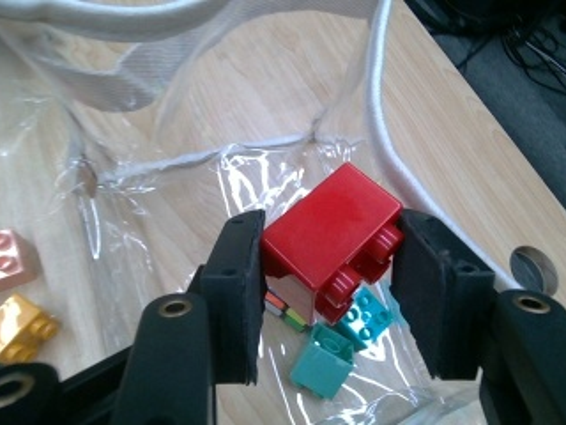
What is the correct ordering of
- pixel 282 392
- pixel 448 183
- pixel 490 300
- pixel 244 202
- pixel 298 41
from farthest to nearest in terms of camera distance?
pixel 298 41 → pixel 448 183 → pixel 244 202 → pixel 282 392 → pixel 490 300

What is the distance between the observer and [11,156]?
0.289m

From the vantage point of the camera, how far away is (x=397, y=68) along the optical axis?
0.417m

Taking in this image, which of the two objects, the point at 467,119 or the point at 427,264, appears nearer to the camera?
the point at 427,264

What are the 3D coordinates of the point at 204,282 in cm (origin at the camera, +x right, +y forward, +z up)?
(-1.4, 7.1, -1.3)

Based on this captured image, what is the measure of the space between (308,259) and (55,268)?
0.236 m

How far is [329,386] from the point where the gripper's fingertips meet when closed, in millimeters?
168

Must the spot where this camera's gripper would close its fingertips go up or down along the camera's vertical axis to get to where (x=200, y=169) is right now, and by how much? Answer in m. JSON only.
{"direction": "up", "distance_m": 0.042}

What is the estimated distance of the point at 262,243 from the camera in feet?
0.293

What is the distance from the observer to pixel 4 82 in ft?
1.041

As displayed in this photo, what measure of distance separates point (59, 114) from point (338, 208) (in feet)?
0.995

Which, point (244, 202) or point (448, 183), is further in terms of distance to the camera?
point (448, 183)

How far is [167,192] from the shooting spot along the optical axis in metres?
0.300

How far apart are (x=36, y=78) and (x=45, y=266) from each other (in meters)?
0.167

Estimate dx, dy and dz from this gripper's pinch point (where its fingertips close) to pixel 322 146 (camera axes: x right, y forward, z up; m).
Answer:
(0.023, 0.237, 0.067)

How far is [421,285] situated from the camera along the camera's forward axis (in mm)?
81

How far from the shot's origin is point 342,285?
8.3cm

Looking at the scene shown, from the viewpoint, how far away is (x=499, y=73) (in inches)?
61.38

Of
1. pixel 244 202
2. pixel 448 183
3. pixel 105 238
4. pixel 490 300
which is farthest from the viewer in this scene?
pixel 448 183

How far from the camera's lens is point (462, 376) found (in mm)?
73

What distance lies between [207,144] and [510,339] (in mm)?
295

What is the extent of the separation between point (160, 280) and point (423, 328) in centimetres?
22.4

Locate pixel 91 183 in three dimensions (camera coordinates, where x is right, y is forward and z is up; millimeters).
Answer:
(-123, 251, 19)

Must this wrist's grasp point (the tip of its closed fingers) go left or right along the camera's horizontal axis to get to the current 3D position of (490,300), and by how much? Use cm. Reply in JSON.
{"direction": "right", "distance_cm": 2.5}

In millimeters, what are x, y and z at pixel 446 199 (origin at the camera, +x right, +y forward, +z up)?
(153, 355, 12)

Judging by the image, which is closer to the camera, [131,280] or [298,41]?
[131,280]

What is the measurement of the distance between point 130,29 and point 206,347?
3.64 inches
